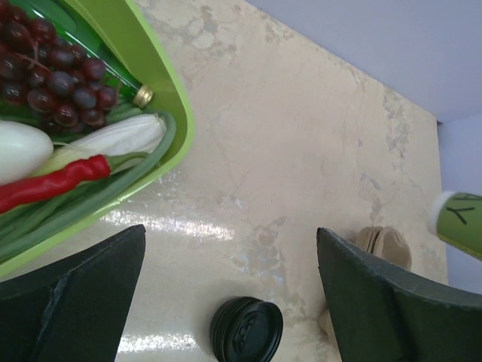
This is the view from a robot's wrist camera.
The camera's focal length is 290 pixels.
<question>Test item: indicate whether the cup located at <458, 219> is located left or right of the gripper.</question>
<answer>Right.</answer>
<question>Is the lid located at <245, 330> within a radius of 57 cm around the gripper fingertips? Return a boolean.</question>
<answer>True</answer>
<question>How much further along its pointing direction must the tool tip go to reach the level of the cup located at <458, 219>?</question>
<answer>4.5 in.</answer>
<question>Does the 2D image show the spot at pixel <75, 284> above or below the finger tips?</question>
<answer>Below.</answer>
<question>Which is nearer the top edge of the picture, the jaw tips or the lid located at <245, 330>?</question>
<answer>The jaw tips.</answer>
